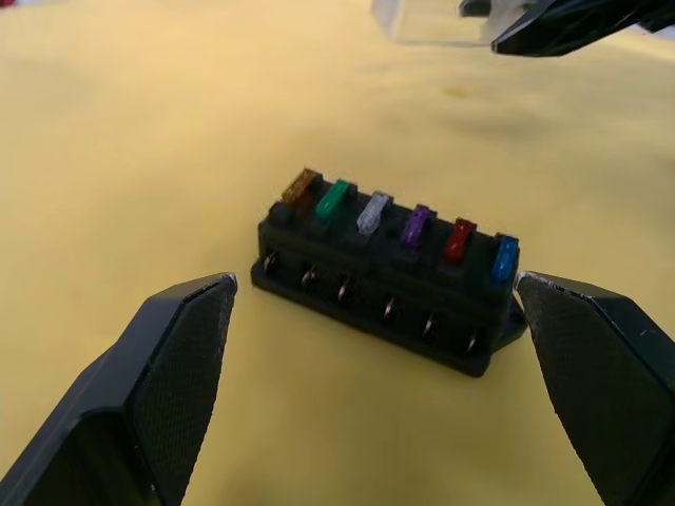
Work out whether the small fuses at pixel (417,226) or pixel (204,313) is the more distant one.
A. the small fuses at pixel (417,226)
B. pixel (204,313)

A

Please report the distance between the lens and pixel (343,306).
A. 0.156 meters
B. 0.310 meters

A

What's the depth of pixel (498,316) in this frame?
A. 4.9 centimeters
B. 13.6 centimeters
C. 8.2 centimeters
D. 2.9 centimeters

B

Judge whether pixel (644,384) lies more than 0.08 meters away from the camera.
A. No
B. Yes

A

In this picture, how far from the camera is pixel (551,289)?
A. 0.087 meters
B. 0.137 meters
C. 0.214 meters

A

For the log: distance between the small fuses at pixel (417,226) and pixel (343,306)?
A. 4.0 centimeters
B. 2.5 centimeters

A

